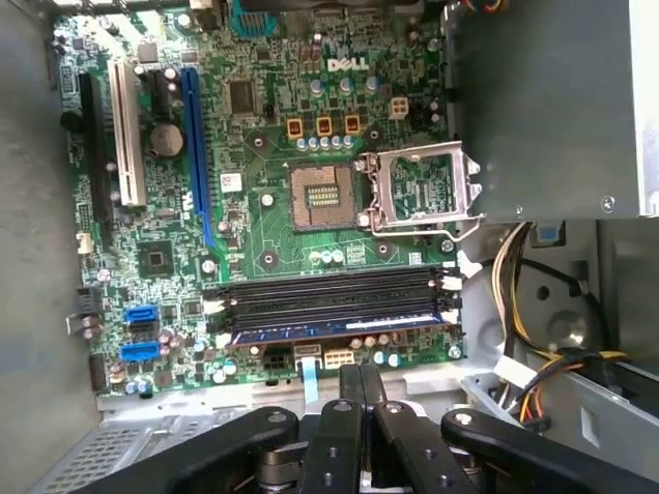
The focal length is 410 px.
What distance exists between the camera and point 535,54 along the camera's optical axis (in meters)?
0.182

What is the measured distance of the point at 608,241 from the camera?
28.2cm

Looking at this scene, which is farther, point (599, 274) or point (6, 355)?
point (599, 274)

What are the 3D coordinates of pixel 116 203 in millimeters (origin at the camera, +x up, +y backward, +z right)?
(27, -257, -134)

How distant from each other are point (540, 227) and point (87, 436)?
328 millimetres

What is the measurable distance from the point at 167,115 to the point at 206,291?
0.113 meters

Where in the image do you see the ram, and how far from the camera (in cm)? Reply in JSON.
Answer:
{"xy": [340, 331], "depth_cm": 24.6}

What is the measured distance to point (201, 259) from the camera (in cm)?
26.3

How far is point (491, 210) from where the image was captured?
235 mm

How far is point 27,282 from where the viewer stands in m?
0.215

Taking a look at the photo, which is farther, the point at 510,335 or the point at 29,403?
the point at 510,335

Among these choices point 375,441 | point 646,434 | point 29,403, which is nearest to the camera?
point 375,441

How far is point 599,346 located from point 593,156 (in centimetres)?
19.7

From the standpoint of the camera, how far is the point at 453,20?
263 mm

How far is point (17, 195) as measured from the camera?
21.4 centimetres

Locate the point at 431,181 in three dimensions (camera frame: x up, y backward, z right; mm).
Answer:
(43, -270, 67)

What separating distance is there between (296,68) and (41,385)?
0.236 metres

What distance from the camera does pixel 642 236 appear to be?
0.251 metres
